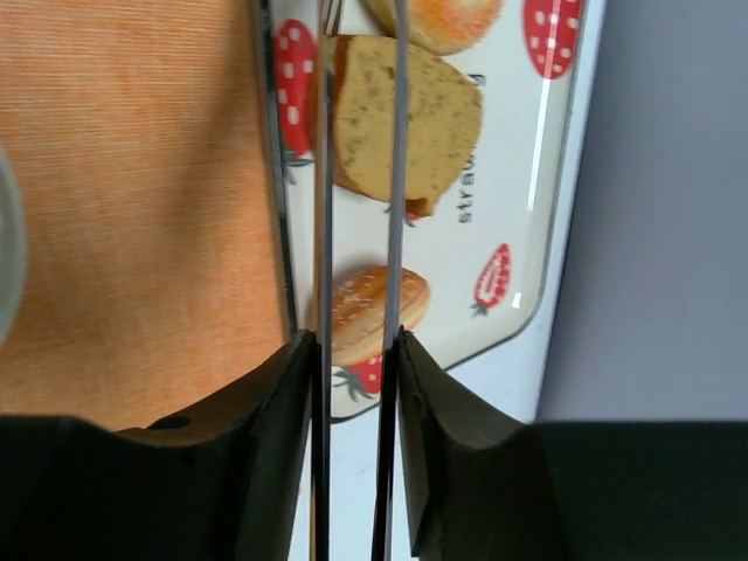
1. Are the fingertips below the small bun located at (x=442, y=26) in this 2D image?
Yes.
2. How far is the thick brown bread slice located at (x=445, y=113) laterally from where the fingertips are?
0.049 m right to line up with the thick brown bread slice located at (x=445, y=113).
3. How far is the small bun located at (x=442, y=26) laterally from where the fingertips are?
0.042 m right to line up with the small bun located at (x=442, y=26).
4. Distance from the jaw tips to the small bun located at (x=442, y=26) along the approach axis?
I'd say 0.183 m.
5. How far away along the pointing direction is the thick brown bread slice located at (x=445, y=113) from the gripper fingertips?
About 0.178 m along the axis.
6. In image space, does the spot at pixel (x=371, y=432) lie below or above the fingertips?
The spot at pixel (x=371, y=432) appears below the fingertips in the shot.
